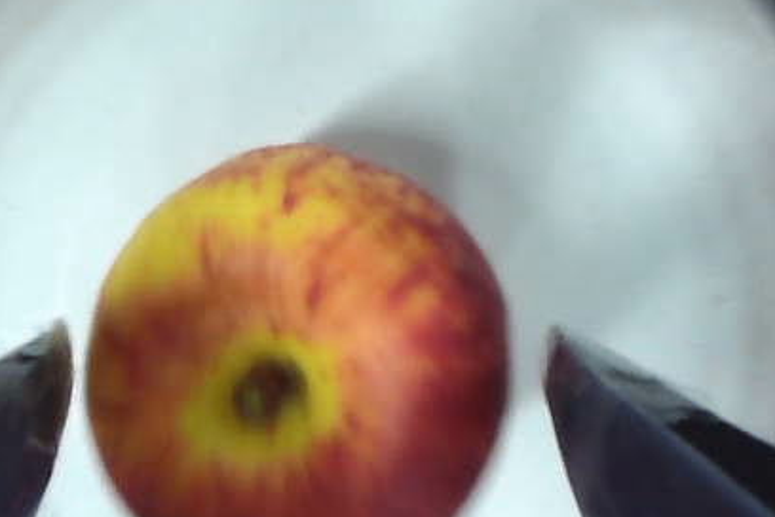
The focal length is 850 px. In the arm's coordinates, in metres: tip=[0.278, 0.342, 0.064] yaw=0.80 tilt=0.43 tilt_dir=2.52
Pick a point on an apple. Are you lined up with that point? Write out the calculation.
Apple: pixel (297, 367)
Where the gripper would land: (310, 351)
Error right in the image ≈ -0.001 m
Error up in the image ≈ -0.001 m
Image right, in the arm's axes = (cos(yaw), sin(yaw)) = (cos(0.80), sin(0.80)) = (0.697, 0.717)
Image up, in the arm's axes = (-sin(yaw), cos(yaw)) = (-0.717, 0.697)
Move = error right × image right + error up × image up = -0.001 × (0.697, 0.717) + (-0.001) × (-0.717, 0.697) = (0.000, -0.001) m
Goal = tip + move = (0.278, 0.342) + (0.000, -0.001) = (0.278, 0.341) m
Distance to move = √(0.000² + (-0.001)²) = 0.001 m
Lined up (within 0.02 m)? 0.001 < 0.02, so yes
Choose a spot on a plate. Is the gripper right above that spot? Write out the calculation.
Plate: pixel (451, 16)
Where the gripper would land: (310, 351)
Error right in the image ≈ 0.026 m
Error up in the image ≈ 0.063 m
Image right, in the arm's axes = (cos(yaw), sin(yaw)) = (cos(0.80), sin(0.80)) = (0.697, 0.717)
Image up, in the arm's axes = (-sin(yaw), cos(yaw)) = (-0.717, 0.697)
Move = error right × image right + error up × image up = 0.026 × (0.697, 0.717) + 0.063 × (-0.717, 0.697) = (-0.027, 0.063) m
Goal = tip + move = (0.278, 0.342) + (-0.027, 0.063) = (0.251, 0.405) m
Distance to move = √((-0.027)² + 0.063²) = 0.069 m
Lined up (within 0.02 m)? 0.069 ≥ 0.02, so no
